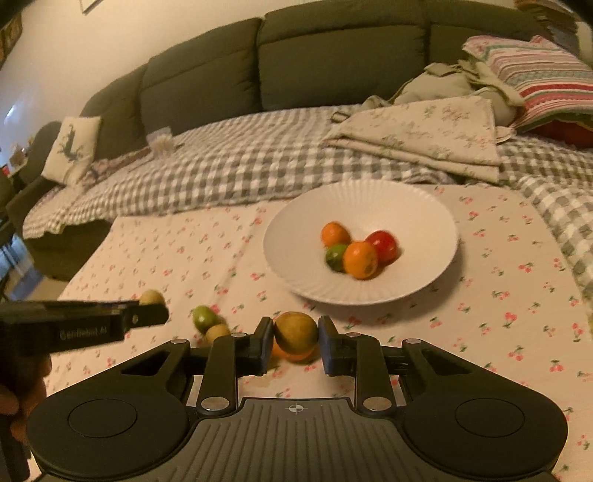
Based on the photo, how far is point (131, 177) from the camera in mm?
591

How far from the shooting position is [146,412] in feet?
0.159

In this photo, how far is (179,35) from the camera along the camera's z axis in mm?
910

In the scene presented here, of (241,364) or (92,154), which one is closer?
(241,364)

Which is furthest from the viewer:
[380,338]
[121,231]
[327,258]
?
[121,231]

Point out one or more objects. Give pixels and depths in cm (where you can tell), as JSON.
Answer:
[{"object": "brownish-green round fruit", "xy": [295, 333], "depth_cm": 12.2}, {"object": "white ribbed shallow bowl", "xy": [408, 207], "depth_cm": 32.1}, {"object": "bright green small fruit", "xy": [203, 318], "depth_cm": 26.6}, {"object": "tan small fruit", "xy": [218, 332]}]

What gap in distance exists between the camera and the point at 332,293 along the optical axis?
9.71 inches

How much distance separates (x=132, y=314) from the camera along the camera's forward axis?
17.1cm

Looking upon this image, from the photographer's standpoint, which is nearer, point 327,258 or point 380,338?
point 380,338

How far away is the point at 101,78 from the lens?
1054 mm

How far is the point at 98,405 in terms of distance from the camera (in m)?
0.046

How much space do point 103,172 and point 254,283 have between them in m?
0.935

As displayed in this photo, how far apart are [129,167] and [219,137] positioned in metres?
0.407

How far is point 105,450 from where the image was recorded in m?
0.034

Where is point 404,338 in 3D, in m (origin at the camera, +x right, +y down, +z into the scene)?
(0.094, 0.072, 0.223)

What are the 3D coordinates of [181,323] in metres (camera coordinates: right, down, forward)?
(-0.133, 0.077, 0.293)

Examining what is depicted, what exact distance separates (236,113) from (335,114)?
1.499ft

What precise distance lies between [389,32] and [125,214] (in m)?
0.914
